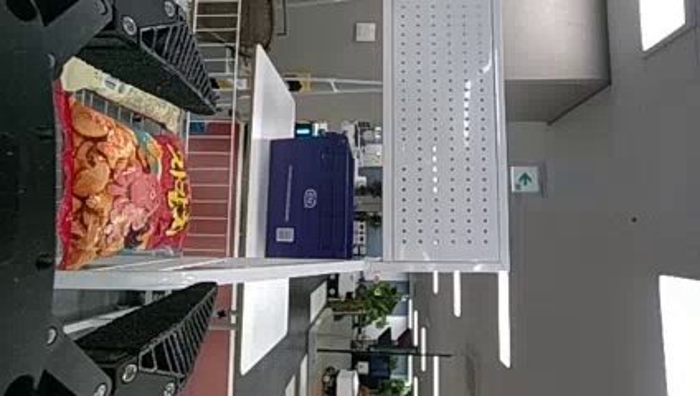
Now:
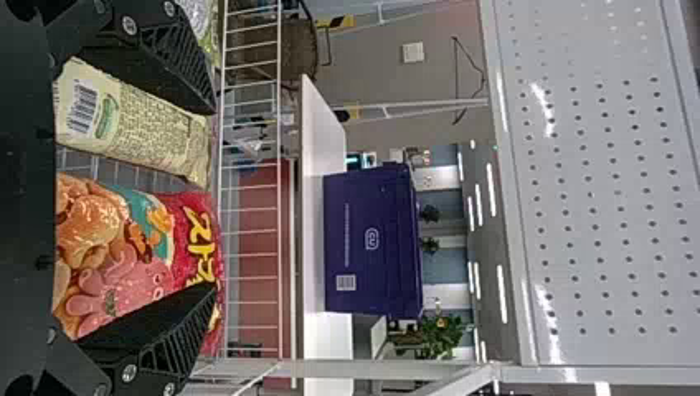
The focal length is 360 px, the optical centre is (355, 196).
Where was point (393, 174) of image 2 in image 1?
[333, 143]
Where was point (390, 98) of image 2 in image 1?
[339, 73]
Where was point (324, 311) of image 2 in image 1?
[264, 257]
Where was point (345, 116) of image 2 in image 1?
[297, 86]
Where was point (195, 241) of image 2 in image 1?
[174, 167]
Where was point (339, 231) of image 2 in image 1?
[281, 190]
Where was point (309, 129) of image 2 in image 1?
[260, 96]
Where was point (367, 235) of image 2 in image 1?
[306, 194]
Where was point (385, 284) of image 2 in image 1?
[319, 237]
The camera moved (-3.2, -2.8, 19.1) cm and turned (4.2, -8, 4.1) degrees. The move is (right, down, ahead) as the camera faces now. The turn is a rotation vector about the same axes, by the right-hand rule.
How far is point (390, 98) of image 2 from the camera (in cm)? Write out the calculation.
Same point in image 1: (339, 73)
Lens distortion: small
Without the rotation = (339, 73) rotated by (-4.2, 8, -4.1) degrees = (381, 101)
Disparity in x = 381 − 390 = -9 px, too small to triangulate
Depth by eye ≈ 222.1 cm
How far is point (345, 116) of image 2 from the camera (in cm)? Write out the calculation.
Same point in image 1: (297, 86)
Lens distortion: small
Without the rotation = (297, 86) rotated by (-4.2, 8, -4.1) degrees = (342, 118)
Disparity in x = 342 − 345 = -3 px, too small to triangulate
Depth by eye ≈ 226.8 cm
